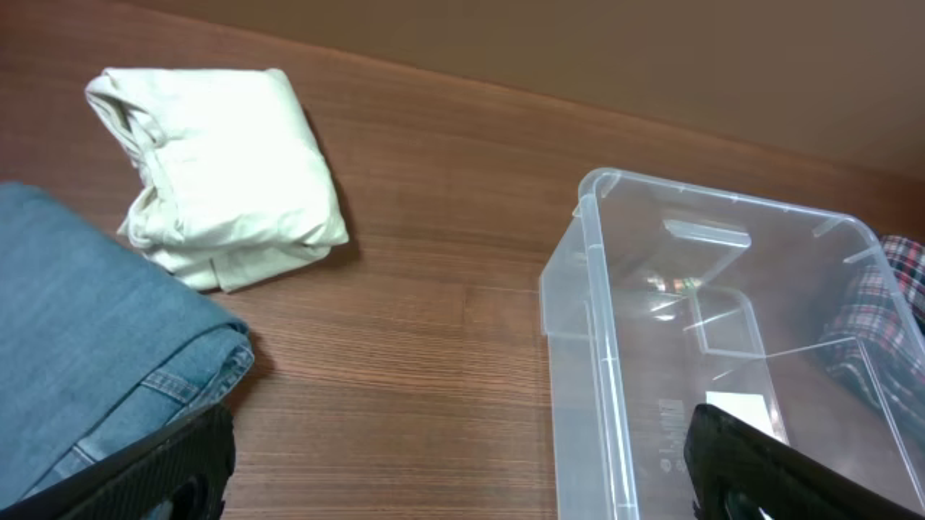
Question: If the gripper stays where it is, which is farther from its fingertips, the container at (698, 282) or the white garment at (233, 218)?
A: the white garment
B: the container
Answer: B: the container

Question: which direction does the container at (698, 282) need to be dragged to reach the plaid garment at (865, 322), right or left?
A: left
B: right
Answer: B: right

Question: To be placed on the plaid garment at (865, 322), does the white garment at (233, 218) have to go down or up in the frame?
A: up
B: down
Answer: B: down

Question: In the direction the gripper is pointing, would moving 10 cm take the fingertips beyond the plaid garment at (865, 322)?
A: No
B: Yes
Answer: A: No

